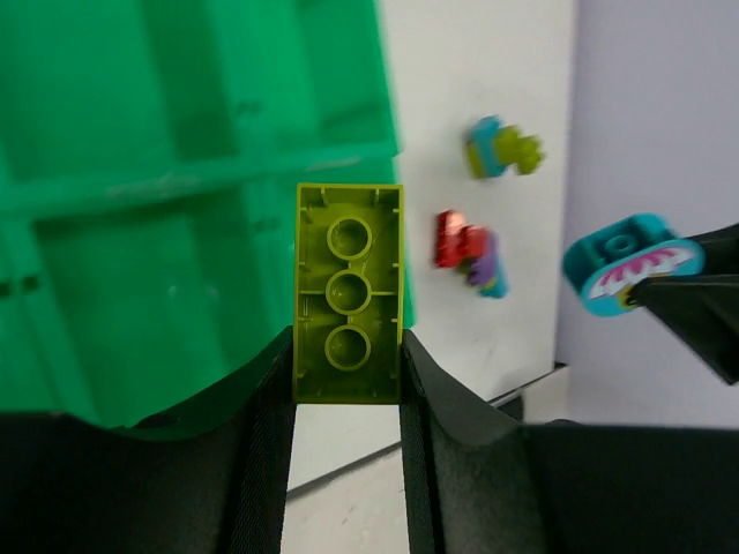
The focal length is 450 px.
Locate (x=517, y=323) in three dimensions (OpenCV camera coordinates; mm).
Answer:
(225, 66, 679)

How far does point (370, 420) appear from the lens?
45.5 centimetres

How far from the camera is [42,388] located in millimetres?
186

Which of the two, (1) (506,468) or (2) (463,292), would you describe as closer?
(1) (506,468)

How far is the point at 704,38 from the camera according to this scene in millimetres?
653

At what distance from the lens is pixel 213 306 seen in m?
0.312

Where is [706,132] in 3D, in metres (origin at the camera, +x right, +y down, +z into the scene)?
(0.500, -0.218, 0.660)

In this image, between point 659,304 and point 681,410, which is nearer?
point 659,304

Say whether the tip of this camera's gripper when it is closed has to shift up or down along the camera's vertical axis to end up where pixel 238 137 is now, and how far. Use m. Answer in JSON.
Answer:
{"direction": "up", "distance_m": 0.092}

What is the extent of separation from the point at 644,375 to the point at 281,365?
0.807 m

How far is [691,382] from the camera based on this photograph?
69.9cm

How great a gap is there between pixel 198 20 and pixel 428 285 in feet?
1.145

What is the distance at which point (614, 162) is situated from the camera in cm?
74.4

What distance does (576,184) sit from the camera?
788mm

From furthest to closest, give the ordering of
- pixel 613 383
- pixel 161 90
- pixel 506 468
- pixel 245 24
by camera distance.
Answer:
1. pixel 613 383
2. pixel 161 90
3. pixel 245 24
4. pixel 506 468

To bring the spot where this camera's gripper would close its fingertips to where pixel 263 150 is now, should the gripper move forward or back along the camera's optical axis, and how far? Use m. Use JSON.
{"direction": "forward", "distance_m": 0.098}

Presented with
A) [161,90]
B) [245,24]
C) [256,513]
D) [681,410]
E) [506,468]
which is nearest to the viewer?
[506,468]

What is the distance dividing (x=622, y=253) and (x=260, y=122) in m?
0.206

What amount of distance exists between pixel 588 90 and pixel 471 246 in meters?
0.486

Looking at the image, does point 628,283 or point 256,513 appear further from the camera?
point 628,283

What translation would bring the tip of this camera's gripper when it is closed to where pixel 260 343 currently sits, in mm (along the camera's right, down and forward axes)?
(-62, 22, 135)

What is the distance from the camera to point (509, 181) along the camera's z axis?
62.5 cm

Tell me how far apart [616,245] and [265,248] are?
19.4 cm

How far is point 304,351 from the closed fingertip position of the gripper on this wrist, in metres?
0.022

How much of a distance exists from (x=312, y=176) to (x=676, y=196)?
65.3 centimetres

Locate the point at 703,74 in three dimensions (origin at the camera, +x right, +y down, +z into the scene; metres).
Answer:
(0.494, -0.302, 0.657)

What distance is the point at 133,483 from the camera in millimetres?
48
